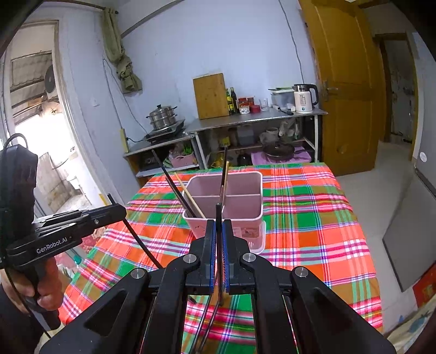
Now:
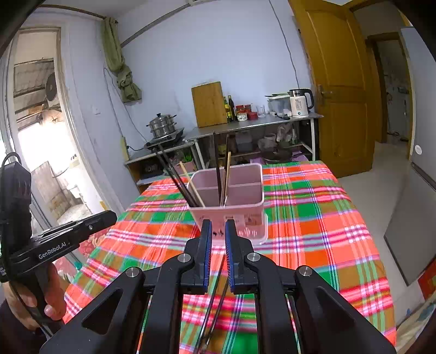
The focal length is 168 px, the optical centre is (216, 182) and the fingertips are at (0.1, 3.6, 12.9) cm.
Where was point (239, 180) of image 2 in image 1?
[237, 190]
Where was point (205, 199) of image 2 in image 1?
[201, 207]
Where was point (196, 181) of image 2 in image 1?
[191, 188]
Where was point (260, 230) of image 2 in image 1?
[257, 241]
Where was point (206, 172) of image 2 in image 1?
[204, 177]
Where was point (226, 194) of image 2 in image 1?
[224, 203]
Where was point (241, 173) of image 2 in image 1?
[240, 182]
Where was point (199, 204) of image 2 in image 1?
[195, 212]
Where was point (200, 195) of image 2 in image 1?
[196, 202]
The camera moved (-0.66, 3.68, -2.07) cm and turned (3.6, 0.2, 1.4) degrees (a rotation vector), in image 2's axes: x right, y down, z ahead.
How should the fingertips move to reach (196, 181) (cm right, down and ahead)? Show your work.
In image 1: (191, 188)
Lens distortion: small
With the camera's turn undone = (191, 188) rotated by (-3.6, -0.2, -1.4) degrees = (191, 199)
Shift in y = 199 - 181 = 18 px
Pixels from centre = 199 - 182 = 17 px
Depth = (focal length * move down - pixels from centre * move ahead) / shift = (168 * 3.68 - 17 * (-2.07)) / 18 = (618.24 - (-35.19)) / 18 = 653.43 / 18 = 36.3 cm
Right of the camera ≈ -4.5 cm
Down from the camera ≈ -0.2 cm
From the fingertips = (right, down, depth) - fingertips = (-4.5, -0.2, 36.3) - (0.1, 3.6, 12.9) = (-4.6, -3.8, 23.4) cm
Between the fingers? no
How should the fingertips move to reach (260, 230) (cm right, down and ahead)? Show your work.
In image 1: (257, 241)
Lens distortion: too large to triangulate
Depth by eye ≈ 31.9 cm
Right of the camera ≈ 8.6 cm
Down from the camera ≈ 9.6 cm
From the fingertips = (right, down, depth) - fingertips = (8.6, 9.6, 31.9) - (0.1, 3.6, 12.9) = (8.5, 6.0, 19.0) cm
Between the fingers? no
